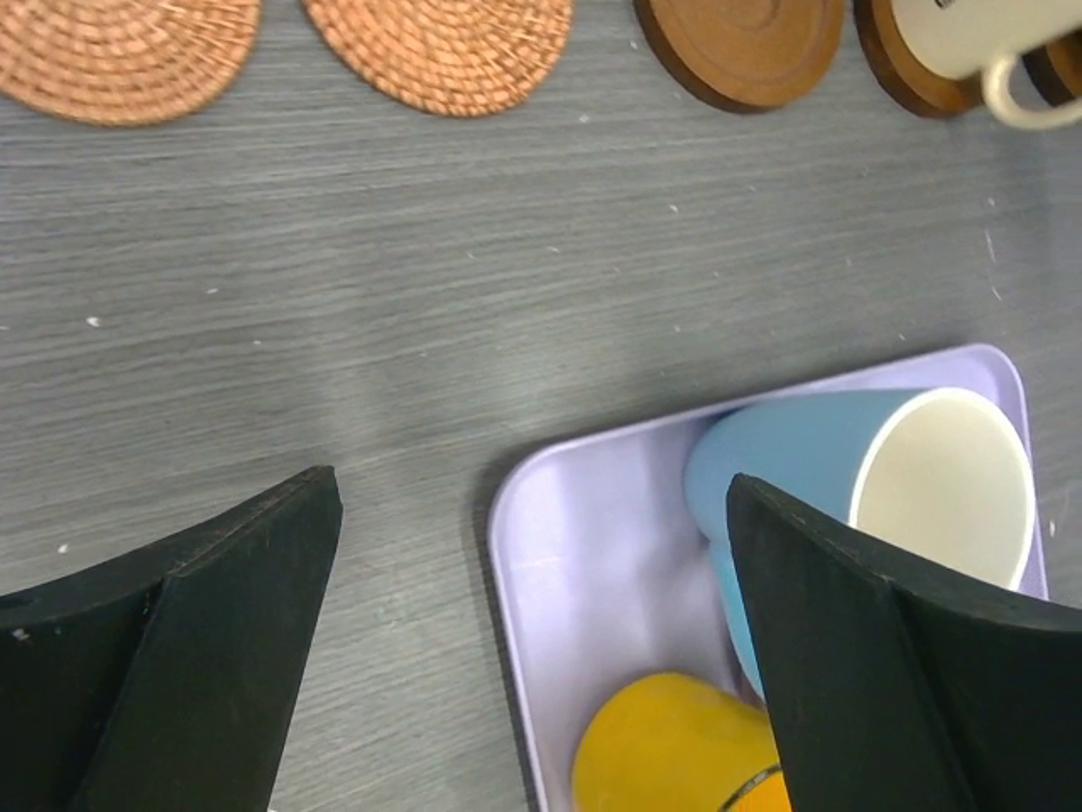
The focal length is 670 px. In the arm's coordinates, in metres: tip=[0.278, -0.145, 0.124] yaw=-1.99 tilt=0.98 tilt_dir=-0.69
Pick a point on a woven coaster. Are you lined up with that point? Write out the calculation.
Woven coaster: pixel (448, 58)
Going straight down, the gripper lands at: (426, 464)
Offset right in the image: about 0.002 m
Offset up in the image: about 0.152 m
Image right, in the arm's axes = (cos(yaw), sin(yaw)) = (cos(-1.99), sin(-1.99)) = (-0.407, -0.913)
Image up, in the arm's axes = (-sin(yaw), cos(yaw)) = (0.913, -0.407)
Move = offset right * image right + offset up * image up = 0.002 * (-0.407, -0.913) + 0.152 * (0.913, -0.407) = (0.138, -0.064) m
New position = tip + move = (0.278, -0.145) + (0.138, -0.064) = (0.416, -0.209) m
Length of the move = sqrt(0.138^2 + (-0.064)^2) = 0.152 m
Lined up (within 0.02 m)? 0.152 >= 0.02, so no
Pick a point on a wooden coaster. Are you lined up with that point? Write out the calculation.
Wooden coaster: pixel (741, 54)
Going straight down, the gripper lands at: (426, 464)
Offset right in the image: about 0.133 m
Offset up in the image: about 0.181 m
Image right, in the arm's axes = (cos(yaw), sin(yaw)) = (cos(-1.99), sin(-1.99)) = (-0.407, -0.913)
Image up, in the arm's axes = (-sin(yaw), cos(yaw)) = (0.913, -0.407)
Move = offset right * image right + offset up * image up = 0.133 * (-0.407, -0.913) + 0.181 * (0.913, -0.407) = (0.111, -0.195) m
New position = tip + move = (0.278, -0.145) + (0.111, -0.195) = (0.389, -0.340) m
Length of the move = sqrt(0.111^2 + (-0.195)^2) = 0.224 m
Lined up (within 0.02 m)? 0.224 >= 0.02, so no
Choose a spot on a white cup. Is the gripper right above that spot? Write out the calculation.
White cup: pixel (959, 38)
Going straight down, the gripper lands at: (426, 464)
Offset right in the image: about 0.240 m
Offset up in the image: about 0.200 m
Image right, in the arm's axes = (cos(yaw), sin(yaw)) = (cos(-1.99), sin(-1.99)) = (-0.407, -0.913)
Image up, in the arm's axes = (-sin(yaw), cos(yaw)) = (0.913, -0.407)
Move = offset right * image right + offset up * image up = 0.240 * (-0.407, -0.913) + 0.200 * (0.913, -0.407) = (0.085, -0.301) m
New position = tip + move = (0.278, -0.145) + (0.085, -0.301) = (0.363, -0.446) m
Length of the move = sqrt(0.085^2 + (-0.301)^2) = 0.313 m
Lined up (within 0.02 m)? 0.313 >= 0.02, so no
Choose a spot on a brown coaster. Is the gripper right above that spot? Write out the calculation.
Brown coaster: pixel (922, 92)
Going straight down, the gripper lands at: (426, 464)
Offset right in the image: about 0.242 m
Offset up in the image: about 0.186 m
Image right, in the arm's axes = (cos(yaw), sin(yaw)) = (cos(-1.99), sin(-1.99)) = (-0.407, -0.913)
Image up, in the arm's axes = (-sin(yaw), cos(yaw)) = (0.913, -0.407)
Move = offset right * image right + offset up * image up = 0.242 * (-0.407, -0.913) + 0.186 * (0.913, -0.407) = (0.071, -0.297) m
New position = tip + move = (0.278, -0.145) + (0.071, -0.297) = (0.349, -0.442) m
Length of the move = sqrt(0.071^2 + (-0.297)^2) = 0.305 m
Lined up (within 0.02 m)? 0.305 >= 0.02, so no
